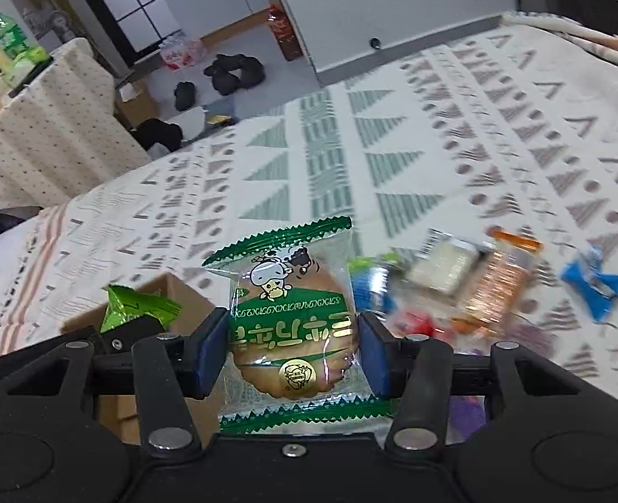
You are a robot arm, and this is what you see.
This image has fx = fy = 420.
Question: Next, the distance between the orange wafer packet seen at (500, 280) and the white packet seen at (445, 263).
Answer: Approx. 5.3 centimeters

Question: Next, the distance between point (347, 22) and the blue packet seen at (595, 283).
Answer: Approx. 143.5 centimeters

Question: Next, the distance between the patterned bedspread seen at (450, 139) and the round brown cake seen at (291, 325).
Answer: Approx. 40.6 centimeters

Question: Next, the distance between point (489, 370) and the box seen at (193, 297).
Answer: Approx. 30.5 centimeters

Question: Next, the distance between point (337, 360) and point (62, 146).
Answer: Approx. 99.0 centimeters

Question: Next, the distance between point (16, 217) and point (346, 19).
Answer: Approx. 141.4 centimeters

